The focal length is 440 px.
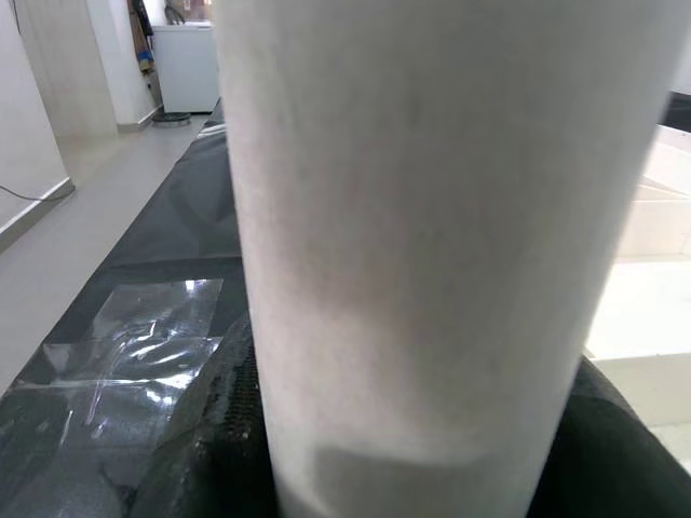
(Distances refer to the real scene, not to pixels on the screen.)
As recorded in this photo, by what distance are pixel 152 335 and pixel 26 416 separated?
0.056 m

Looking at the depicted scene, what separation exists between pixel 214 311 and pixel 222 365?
0.541ft

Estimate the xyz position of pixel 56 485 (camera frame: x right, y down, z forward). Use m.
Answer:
(-0.100, 0.076, 0.149)

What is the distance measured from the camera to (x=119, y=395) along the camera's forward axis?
0.595 ft

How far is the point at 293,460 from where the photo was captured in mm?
56

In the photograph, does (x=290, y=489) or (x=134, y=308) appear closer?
(x=290, y=489)

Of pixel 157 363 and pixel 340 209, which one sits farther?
pixel 157 363

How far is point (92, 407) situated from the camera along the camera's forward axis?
177 mm

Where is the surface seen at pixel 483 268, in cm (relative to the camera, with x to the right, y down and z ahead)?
(1.5, 0.1, 4.8)

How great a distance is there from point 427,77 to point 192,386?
5.3 centimetres

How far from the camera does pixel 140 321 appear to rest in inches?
8.58

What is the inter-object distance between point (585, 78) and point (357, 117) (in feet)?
0.071

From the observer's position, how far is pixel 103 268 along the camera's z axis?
25.5cm

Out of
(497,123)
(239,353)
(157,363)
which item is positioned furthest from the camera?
(157,363)

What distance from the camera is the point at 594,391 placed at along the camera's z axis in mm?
64

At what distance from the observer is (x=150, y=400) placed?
17.9cm

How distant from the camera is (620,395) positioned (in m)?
0.064

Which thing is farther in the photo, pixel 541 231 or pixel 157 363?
pixel 157 363

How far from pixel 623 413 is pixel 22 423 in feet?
0.668

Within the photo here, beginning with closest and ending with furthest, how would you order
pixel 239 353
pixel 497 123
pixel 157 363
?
pixel 497 123
pixel 239 353
pixel 157 363

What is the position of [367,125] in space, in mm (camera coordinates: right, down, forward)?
(2, -13, 43)

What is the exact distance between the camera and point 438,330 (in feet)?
0.169
